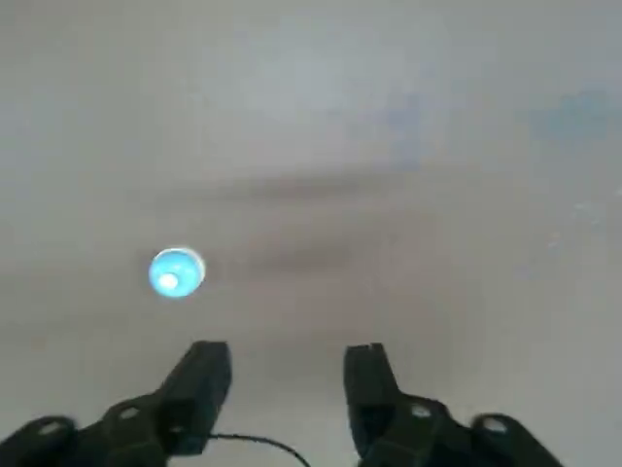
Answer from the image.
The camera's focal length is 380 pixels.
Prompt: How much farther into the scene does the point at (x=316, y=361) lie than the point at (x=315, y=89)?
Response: 10.1 cm.

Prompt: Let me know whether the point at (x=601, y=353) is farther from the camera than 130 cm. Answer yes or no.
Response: No.

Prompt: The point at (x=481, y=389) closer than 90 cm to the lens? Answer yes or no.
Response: Yes.

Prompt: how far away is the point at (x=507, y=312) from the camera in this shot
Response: 51.4 cm.

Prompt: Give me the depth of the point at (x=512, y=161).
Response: 45.5 cm.

